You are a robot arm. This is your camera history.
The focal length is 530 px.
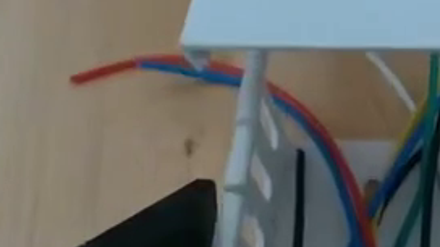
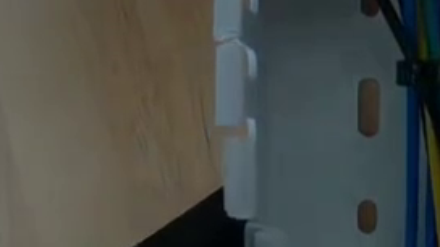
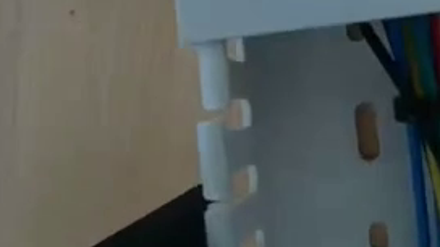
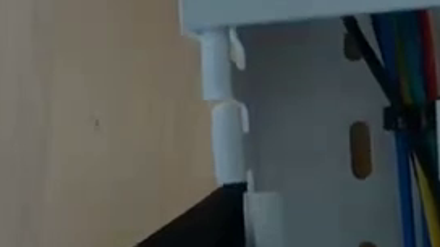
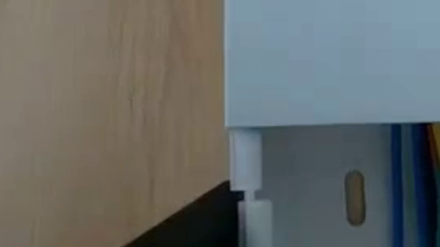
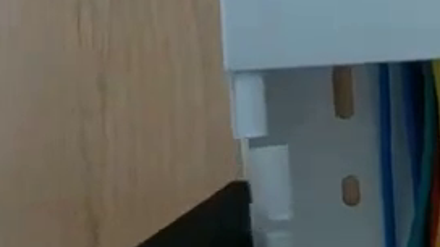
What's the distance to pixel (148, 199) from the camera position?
around 14.2 cm
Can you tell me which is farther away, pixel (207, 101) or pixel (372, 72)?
pixel (207, 101)
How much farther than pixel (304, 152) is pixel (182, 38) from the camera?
around 4.0 cm
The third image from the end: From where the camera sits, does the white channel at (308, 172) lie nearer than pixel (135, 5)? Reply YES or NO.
YES
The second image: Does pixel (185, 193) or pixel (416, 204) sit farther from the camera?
pixel (185, 193)
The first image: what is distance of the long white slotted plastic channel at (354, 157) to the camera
around 14.4 cm
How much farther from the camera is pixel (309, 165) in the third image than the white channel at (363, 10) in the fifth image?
3.4 cm
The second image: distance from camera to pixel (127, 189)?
around 15.0 cm
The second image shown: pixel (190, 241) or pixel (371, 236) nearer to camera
pixel (190, 241)
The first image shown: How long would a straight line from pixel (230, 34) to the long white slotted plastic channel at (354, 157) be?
around 6.6 cm
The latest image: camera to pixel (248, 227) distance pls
around 8.9 cm
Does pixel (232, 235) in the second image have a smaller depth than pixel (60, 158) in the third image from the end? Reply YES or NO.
YES
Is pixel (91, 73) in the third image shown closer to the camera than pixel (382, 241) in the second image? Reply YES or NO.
NO
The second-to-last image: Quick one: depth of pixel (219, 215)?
around 8.8 cm
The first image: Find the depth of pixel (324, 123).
around 15.3 cm
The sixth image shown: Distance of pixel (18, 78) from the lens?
around 14.9 cm
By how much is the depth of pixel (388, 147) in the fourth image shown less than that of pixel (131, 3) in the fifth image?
3.8 cm
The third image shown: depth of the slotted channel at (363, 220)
around 12.0 cm
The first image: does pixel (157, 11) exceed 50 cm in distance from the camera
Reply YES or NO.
NO
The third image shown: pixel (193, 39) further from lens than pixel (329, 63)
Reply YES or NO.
NO
